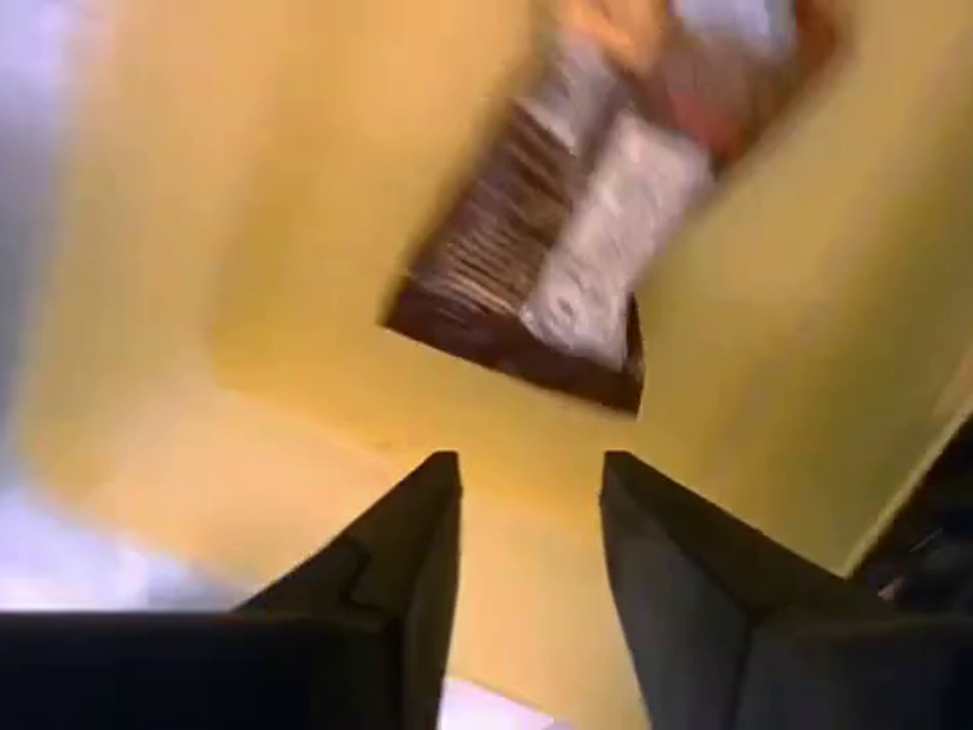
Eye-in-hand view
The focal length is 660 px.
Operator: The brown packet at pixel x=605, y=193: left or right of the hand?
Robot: Right.
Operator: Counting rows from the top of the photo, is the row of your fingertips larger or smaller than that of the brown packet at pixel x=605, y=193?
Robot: Larger.
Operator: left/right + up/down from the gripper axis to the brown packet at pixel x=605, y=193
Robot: Right: 23 millimeters and up: 40 millimeters.
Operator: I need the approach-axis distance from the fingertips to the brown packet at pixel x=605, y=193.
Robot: 82 millimeters.
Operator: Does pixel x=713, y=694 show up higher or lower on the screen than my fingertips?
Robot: Lower.
